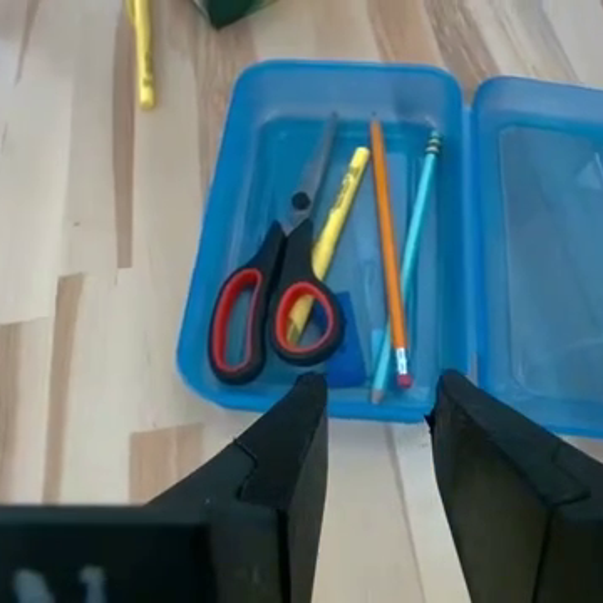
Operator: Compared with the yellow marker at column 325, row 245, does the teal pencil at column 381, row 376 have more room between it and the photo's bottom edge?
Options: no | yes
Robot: no
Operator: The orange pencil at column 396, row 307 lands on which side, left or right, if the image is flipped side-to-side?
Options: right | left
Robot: left
